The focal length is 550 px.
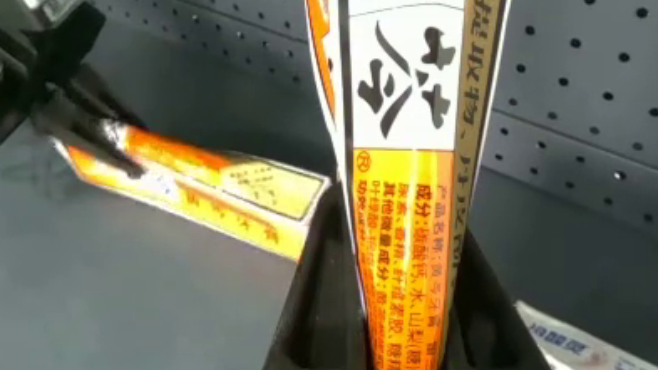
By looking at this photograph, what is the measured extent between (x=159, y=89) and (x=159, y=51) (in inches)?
2.08

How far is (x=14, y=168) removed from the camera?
1.444 ft

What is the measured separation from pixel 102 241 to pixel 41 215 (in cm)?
5.9

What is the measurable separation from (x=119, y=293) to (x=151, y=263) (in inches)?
1.10

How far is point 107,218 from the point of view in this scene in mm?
400

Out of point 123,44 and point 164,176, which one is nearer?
point 164,176

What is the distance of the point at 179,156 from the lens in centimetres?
35.6

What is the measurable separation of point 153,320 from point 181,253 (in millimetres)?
49

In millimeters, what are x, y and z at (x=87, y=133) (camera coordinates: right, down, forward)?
(-162, -35, 377)

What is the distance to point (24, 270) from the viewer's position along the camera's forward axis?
1.234ft

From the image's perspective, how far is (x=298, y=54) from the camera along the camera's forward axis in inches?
17.10

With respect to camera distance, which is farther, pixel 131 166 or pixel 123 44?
pixel 123 44

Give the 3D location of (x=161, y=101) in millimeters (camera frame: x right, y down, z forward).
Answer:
(-142, -71, 476)

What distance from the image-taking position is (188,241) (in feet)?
1.24

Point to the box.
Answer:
(411, 19)

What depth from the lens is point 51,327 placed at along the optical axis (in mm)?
346

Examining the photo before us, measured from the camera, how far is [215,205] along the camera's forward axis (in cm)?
35.6
